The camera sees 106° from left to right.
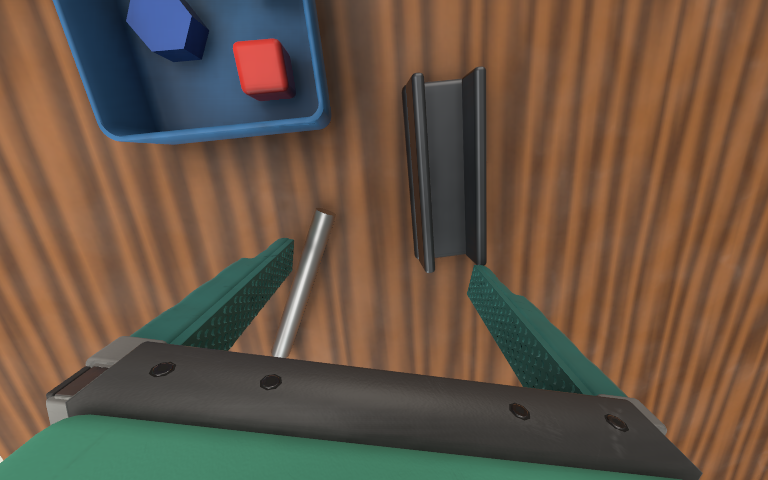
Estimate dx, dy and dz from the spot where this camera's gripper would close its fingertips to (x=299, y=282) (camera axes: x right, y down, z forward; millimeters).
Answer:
(-65, 13, 16)

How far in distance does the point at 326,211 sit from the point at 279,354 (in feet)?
0.414

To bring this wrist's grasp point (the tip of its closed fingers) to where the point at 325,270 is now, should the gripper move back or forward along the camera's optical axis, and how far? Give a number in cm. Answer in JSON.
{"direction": "forward", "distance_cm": 3.1}

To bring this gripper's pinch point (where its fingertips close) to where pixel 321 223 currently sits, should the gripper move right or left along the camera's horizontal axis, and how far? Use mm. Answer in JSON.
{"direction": "left", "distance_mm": 45}

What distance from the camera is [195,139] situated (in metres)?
0.182

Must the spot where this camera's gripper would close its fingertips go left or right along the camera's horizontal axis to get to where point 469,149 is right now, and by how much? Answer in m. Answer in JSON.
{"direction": "right", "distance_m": 0.059}

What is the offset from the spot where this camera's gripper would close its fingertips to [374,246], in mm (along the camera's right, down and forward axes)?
(-7, -14, 29)

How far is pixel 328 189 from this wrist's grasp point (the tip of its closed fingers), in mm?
73

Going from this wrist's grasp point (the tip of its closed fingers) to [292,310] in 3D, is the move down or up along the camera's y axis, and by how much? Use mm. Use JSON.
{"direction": "down", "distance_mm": 36}

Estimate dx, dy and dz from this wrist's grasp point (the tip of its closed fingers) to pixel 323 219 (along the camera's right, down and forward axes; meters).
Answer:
(-0.043, -0.035, 0.003)

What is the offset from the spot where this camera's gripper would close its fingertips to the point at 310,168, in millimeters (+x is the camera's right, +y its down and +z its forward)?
(-54, -73, 8)

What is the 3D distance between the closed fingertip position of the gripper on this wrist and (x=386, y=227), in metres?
0.039

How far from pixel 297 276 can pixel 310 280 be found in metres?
0.010

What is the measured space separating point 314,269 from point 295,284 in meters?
0.019

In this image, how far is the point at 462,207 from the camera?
0.221 metres

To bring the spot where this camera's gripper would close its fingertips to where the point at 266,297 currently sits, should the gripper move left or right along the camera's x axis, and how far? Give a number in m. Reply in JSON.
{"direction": "left", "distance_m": 0.064}

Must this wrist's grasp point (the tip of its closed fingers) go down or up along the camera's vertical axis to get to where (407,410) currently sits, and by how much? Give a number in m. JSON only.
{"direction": "down", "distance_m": 0.018}

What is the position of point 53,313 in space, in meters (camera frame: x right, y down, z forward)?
(-0.264, 0.059, 0.230)

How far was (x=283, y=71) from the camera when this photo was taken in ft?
0.555

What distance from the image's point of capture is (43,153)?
19.8cm
